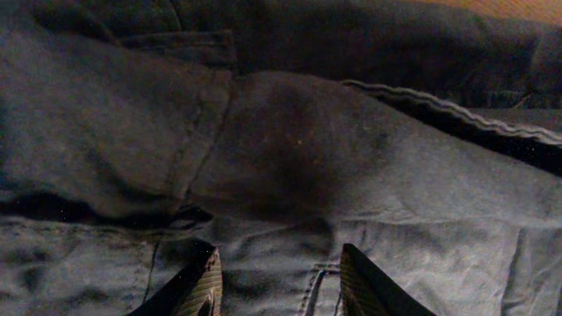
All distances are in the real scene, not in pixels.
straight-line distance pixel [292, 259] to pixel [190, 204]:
4.4 cm.
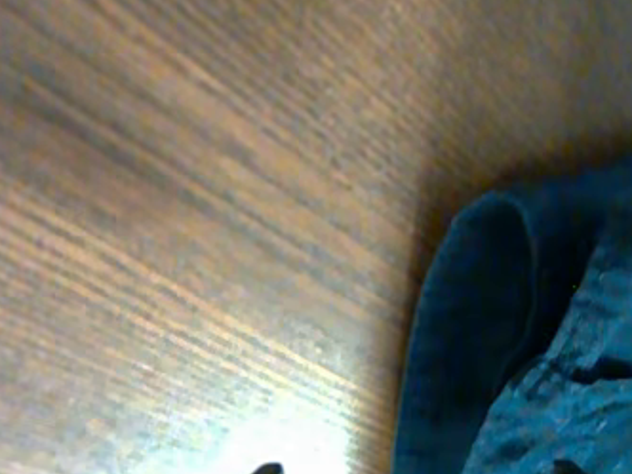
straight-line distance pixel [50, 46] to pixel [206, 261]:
4.5 cm.
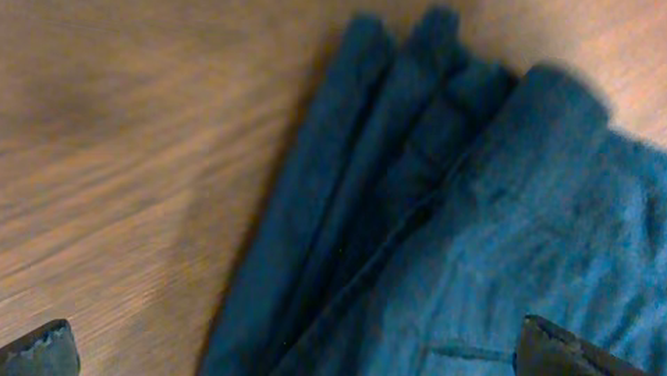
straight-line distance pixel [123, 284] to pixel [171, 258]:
1.8 cm.
